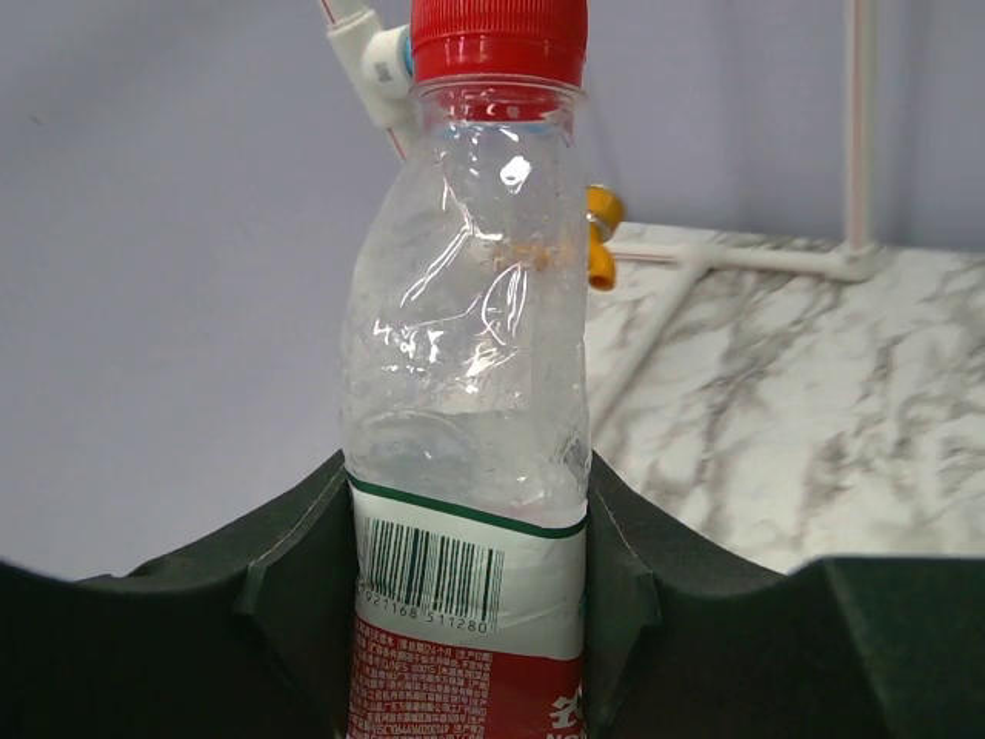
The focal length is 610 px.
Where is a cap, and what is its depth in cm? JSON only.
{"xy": [459, 37], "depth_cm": 9.8}
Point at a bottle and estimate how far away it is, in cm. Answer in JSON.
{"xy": [467, 445], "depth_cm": 9.9}
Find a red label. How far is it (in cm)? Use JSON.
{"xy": [416, 688], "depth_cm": 10.5}
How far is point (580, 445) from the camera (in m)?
0.11
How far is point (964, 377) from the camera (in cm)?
57.8
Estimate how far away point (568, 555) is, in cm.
10.3
